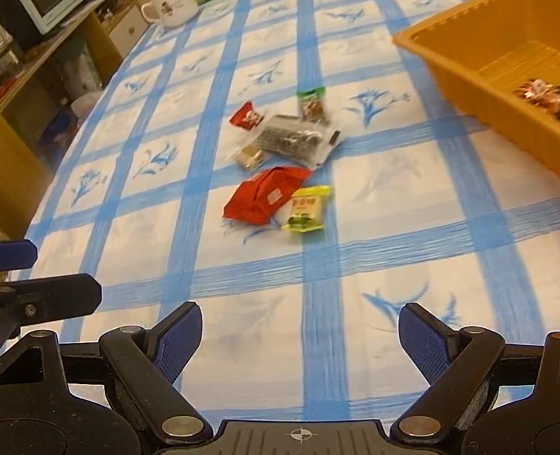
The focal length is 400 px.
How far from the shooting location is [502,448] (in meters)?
0.05

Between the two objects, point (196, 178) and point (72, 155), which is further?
point (72, 155)

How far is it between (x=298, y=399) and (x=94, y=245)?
0.27 m

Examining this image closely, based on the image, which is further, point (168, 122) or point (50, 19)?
point (50, 19)

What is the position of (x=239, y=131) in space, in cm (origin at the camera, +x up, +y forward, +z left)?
(10.0, 41.6, 4.3)

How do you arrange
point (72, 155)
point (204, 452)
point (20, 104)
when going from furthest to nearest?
point (20, 104), point (72, 155), point (204, 452)

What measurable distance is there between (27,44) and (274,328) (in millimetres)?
1310

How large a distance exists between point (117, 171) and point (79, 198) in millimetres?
60

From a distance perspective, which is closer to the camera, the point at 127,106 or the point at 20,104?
the point at 127,106

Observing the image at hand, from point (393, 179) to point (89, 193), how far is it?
1.161ft

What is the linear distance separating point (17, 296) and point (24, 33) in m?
1.31

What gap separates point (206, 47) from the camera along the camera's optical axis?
1.957 feet

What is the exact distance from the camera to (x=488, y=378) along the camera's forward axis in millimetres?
71

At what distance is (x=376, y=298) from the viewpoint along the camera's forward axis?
254mm

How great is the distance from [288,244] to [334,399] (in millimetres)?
123

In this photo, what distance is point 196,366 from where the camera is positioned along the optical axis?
268 millimetres

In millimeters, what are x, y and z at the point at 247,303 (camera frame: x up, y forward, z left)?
(-54, 286, 24)

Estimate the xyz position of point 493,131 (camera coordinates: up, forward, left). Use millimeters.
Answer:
(79, 300, -178)

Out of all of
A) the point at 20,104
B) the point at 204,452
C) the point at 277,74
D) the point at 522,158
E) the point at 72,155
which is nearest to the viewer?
the point at 204,452

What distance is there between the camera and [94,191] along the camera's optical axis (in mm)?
454

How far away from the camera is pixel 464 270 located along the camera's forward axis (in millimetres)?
242

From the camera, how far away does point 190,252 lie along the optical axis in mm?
334

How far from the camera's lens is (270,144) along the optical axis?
359 millimetres
